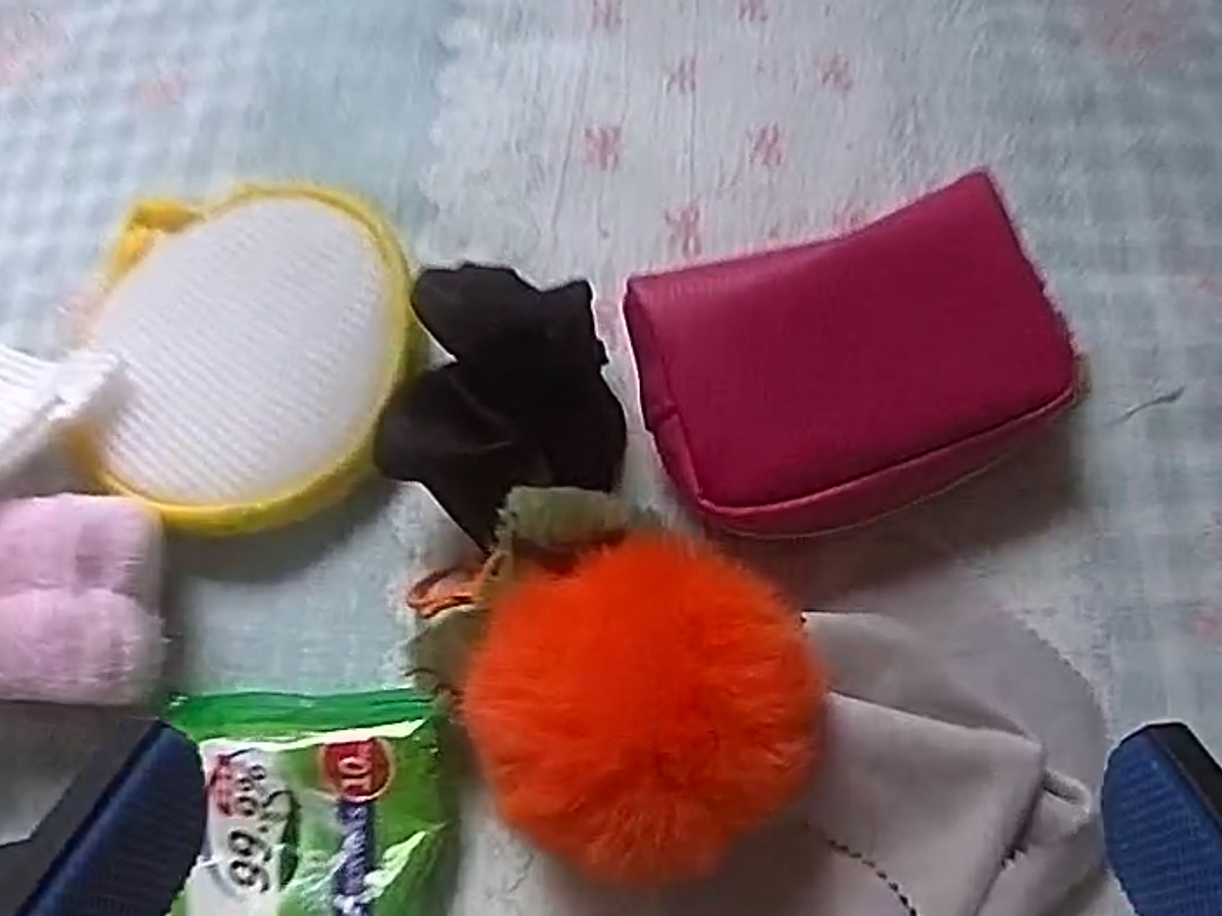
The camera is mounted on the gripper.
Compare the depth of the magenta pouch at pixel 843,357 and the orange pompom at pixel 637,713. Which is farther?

The magenta pouch.

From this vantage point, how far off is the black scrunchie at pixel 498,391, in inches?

9.8 inches.

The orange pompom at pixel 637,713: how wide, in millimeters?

71 millimeters.

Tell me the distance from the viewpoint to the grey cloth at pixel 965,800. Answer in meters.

0.215 meters.

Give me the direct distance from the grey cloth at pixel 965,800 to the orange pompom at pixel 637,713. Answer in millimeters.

80 millimeters.

